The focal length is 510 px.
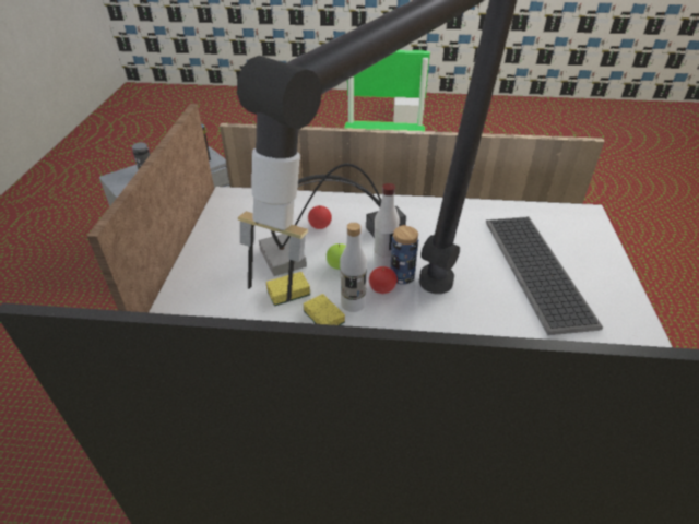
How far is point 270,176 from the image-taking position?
60.8 cm

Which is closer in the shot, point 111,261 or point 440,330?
point 111,261

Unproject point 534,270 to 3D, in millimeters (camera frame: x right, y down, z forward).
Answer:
(469, 21, 1304)

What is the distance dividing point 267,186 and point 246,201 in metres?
0.99

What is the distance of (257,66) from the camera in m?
0.57

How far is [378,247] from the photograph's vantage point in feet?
4.26

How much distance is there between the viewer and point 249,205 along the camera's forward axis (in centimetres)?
155.6

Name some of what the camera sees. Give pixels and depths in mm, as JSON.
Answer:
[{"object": "keyboard", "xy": [543, 277], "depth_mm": 1282}, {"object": "bottle", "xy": [384, 227], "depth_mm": 1249}, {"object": "sponge", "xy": [323, 311], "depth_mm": 1181}, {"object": "jar", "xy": [404, 253], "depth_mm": 1217}]

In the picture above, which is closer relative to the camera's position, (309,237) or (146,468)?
(146,468)

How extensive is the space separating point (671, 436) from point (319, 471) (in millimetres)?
593

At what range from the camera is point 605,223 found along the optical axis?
1485 mm

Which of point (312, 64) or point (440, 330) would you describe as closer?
point (312, 64)

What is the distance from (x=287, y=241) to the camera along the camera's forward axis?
1365mm

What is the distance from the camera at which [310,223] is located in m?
1.44

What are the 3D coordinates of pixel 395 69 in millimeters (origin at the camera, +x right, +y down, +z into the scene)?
(239, -993, 2652)

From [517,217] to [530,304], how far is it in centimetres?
34.1

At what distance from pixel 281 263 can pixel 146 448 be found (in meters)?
0.52

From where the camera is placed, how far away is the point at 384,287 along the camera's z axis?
122.6cm
